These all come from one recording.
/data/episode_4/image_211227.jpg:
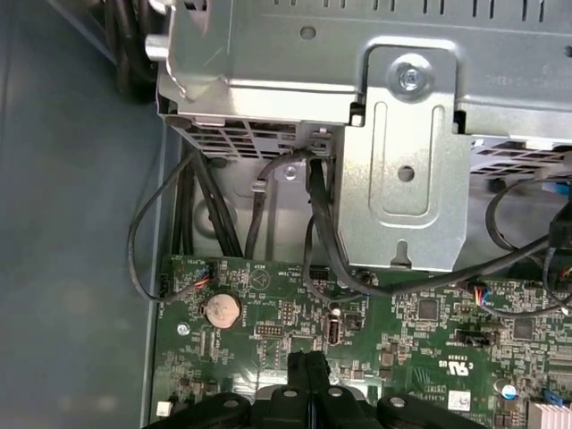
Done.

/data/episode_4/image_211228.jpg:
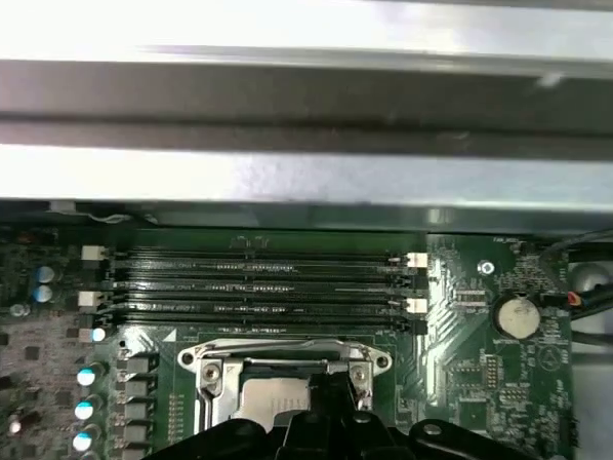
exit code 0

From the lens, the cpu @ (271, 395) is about 18.7 centimeters away.
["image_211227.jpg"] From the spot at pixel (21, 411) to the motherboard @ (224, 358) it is 11.5 centimeters.
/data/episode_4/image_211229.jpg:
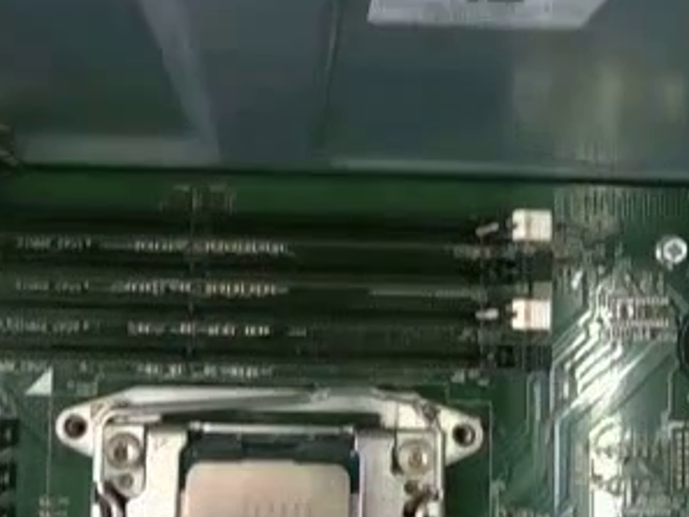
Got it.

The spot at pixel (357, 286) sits 22.5 centimeters from the camera.
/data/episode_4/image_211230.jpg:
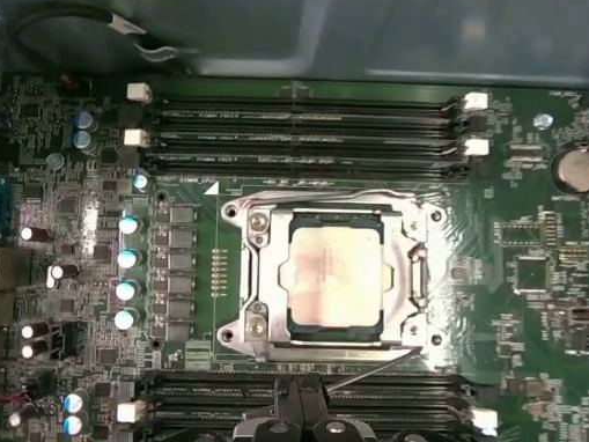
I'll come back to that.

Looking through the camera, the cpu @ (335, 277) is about 20.2 centimeters away.
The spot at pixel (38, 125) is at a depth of 20.4 centimeters.
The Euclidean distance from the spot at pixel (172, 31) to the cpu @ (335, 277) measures 12.1 centimeters.
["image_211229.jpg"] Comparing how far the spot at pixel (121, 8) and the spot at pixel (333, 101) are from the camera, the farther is the spot at pixel (333, 101).
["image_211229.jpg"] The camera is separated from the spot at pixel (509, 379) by 22.7 centimeters.
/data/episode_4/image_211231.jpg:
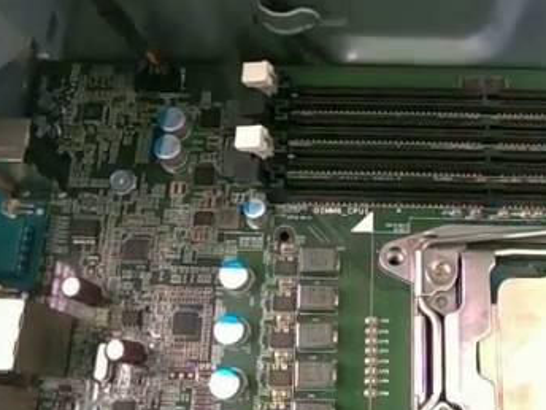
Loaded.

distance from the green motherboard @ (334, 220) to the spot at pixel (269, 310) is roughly 3.2 centimeters
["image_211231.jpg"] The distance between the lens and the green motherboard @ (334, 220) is 18.4 centimeters.
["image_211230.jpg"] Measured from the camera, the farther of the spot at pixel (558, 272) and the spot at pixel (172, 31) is the spot at pixel (558, 272).
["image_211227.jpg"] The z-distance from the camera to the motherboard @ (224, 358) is 21.3 centimeters.
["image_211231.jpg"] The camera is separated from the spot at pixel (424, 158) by 18.5 centimeters.
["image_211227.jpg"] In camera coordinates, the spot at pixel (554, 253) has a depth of 21.6 centimeters.
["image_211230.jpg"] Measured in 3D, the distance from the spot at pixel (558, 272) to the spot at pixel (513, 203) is 3.8 centimeters.
